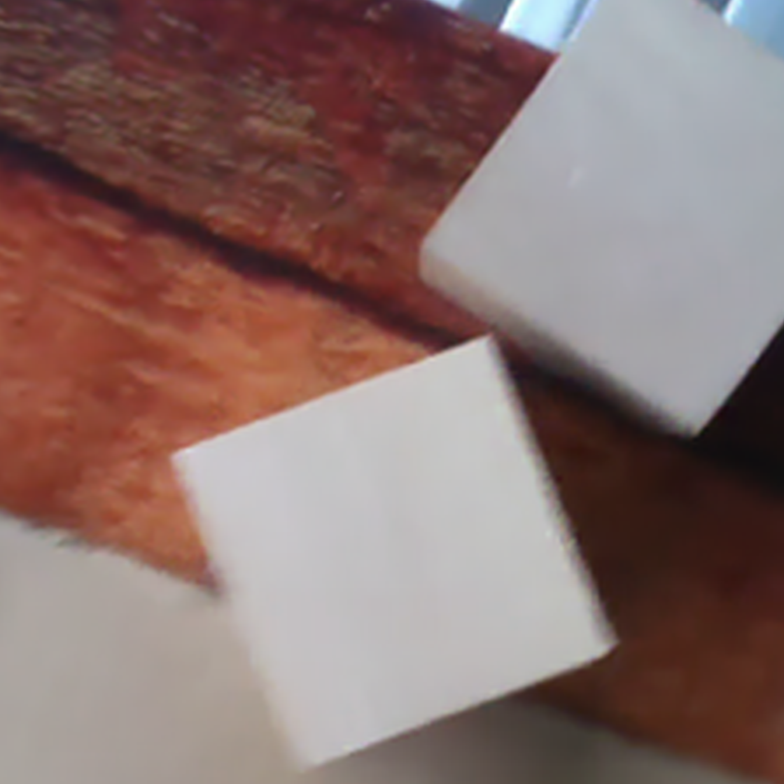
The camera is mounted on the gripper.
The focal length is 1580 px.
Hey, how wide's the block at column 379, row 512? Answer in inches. ~2 in
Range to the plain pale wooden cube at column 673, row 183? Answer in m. ~0.27 m
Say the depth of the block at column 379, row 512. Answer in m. ~0.27 m
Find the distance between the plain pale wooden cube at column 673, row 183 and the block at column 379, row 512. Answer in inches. ~3 in
